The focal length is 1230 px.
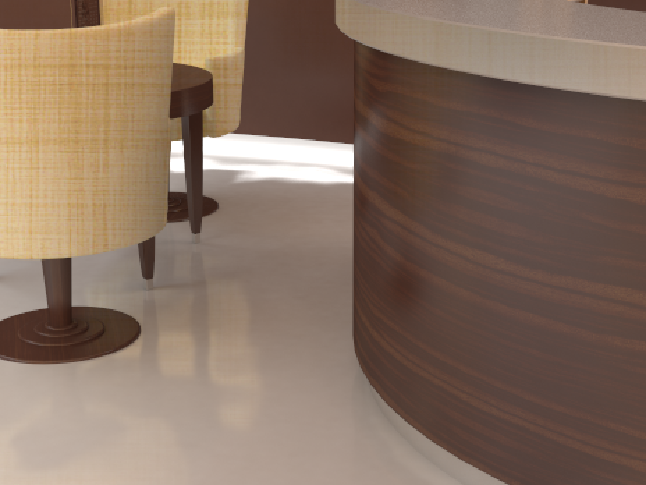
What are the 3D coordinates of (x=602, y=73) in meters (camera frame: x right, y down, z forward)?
(0.52, -0.32, 2.28)

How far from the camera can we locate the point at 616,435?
250 centimetres

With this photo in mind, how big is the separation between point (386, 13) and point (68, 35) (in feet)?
3.10

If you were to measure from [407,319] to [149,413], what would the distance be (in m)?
0.80

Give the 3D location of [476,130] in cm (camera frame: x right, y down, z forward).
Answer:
(33, -24, 262)

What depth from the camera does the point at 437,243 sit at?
2804 mm

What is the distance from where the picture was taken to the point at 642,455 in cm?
247

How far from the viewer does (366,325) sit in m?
3.29

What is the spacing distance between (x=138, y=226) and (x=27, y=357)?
0.52 metres

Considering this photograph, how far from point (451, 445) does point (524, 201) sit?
26.2 inches

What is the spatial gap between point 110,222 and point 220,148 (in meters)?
2.96

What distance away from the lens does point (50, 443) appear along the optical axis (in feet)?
10.4

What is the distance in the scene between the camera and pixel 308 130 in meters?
6.17

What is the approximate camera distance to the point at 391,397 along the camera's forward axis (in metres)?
3.13

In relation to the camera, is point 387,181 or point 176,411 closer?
point 387,181

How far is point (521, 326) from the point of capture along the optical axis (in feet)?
8.58

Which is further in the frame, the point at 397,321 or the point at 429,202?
the point at 397,321

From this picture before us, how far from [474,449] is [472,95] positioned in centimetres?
81

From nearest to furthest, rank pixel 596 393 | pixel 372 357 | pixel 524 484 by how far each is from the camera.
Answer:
1. pixel 596 393
2. pixel 524 484
3. pixel 372 357

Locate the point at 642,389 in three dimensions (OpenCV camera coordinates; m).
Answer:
(0.64, 0.30, 2.44)

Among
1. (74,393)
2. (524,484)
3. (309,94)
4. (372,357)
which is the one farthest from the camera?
(309,94)

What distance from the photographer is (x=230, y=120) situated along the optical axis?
16.7 ft
